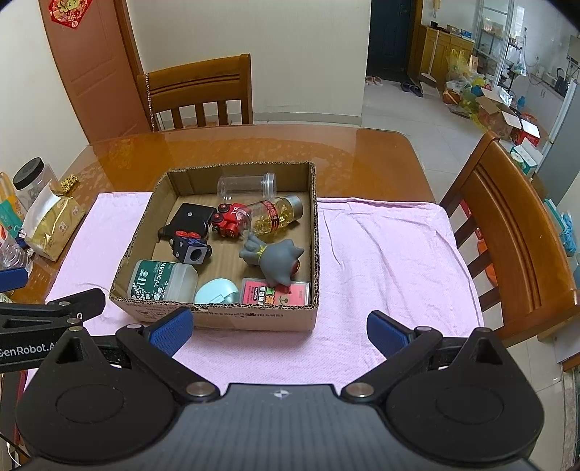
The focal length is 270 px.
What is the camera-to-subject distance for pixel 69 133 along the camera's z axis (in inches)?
42.70

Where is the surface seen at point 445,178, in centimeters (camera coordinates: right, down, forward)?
(117.4, -50.9, 163.3)

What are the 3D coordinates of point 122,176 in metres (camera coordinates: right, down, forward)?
(-0.376, -0.172, 0.542)

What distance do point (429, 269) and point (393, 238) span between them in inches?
2.98

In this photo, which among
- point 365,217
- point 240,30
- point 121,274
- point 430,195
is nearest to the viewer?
point 121,274

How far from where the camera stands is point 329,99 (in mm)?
1887

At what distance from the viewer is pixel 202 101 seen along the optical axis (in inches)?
30.64

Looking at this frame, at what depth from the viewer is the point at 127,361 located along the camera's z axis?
80mm

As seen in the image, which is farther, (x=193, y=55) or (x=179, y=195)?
(x=193, y=55)

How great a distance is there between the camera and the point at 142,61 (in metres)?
1.595

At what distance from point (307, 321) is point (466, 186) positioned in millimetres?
462

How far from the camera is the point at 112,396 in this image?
1.82 inches

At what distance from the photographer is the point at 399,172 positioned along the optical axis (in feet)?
1.658

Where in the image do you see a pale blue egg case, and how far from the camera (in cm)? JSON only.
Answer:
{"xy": [216, 292], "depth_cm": 32.6}

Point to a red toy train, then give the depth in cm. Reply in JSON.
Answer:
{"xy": [228, 220], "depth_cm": 38.8}

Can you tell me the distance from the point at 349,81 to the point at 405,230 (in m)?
1.853

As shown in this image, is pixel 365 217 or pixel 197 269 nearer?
pixel 197 269

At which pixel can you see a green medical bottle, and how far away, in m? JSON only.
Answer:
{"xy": [161, 281], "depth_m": 0.315}

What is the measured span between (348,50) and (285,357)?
6.656 ft

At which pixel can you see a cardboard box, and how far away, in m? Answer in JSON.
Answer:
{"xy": [315, 232], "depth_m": 0.324}

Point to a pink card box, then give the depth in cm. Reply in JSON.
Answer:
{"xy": [277, 294], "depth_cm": 33.4}

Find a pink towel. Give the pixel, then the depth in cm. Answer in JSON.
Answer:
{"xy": [384, 254], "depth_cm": 38.7}

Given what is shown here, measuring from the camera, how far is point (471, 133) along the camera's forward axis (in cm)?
205.4
